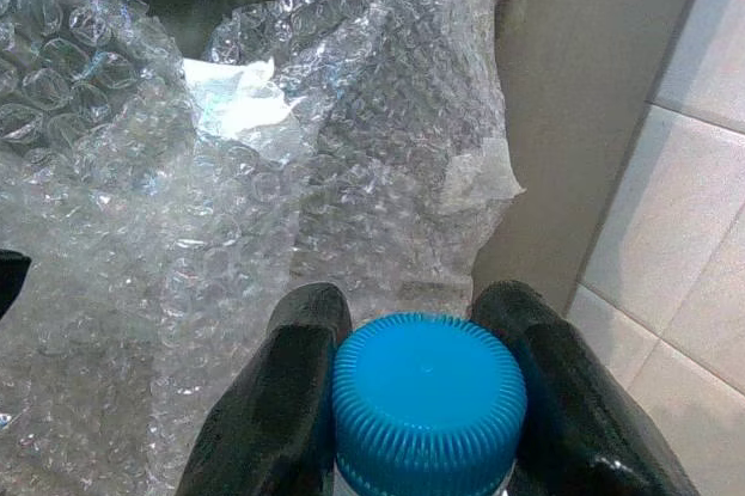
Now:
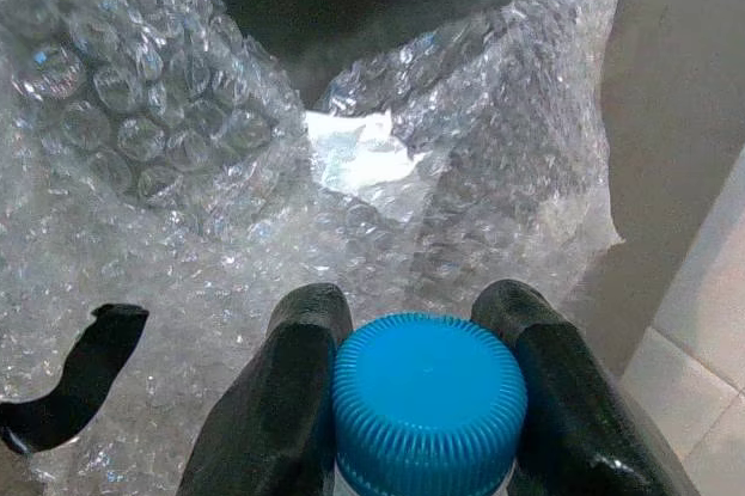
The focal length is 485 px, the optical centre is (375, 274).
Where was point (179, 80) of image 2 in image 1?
[29, 17]
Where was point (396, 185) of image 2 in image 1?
[272, 128]
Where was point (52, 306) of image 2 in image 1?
out of view
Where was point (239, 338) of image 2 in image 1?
[128, 280]
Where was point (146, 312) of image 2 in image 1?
[28, 259]
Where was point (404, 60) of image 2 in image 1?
[285, 8]
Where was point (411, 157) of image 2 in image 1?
[288, 101]
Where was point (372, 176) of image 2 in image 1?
[251, 120]
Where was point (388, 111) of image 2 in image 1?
[271, 60]
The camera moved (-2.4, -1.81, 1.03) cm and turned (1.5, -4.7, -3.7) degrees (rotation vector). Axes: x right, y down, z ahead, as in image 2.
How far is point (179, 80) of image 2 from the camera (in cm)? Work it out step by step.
Same point in image 1: (29, 17)
Lens distortion: small
Without the rotation = (29, 17) rotated by (-1.5, 4.7, 3.7) degrees = (105, 26)
Shift in x = 105 - 179 = -74 px
Pixels from centre = 105 - 375 = -270 px
Depth = (focal length * move right - pixels from centre * move ahead) / shift = (485 * (-2.4) - (-270) * 1.03) / (-74) = (-1164 - (-278.1)) / (-74) = -885.9 / (-74) = 12.0 cm
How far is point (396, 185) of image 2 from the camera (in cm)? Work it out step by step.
Same point in image 1: (272, 128)
Lens distortion: small
Without the rotation = (272, 128) rotated by (-1.5, 4.7, 3.7) degrees = (323, 139)
Shift in x = 323 - 396 = -73 px
Pixels from centre = 323 - 375 = -52 px
Depth = (focal length * move right - pixels from centre * move ahead) / shift = (485 * (-2.4) - (-52) * 1.03) / (-73) = (-1164 - (-53.56)) / (-73) = -1110.44 / (-73) = 15.2 cm
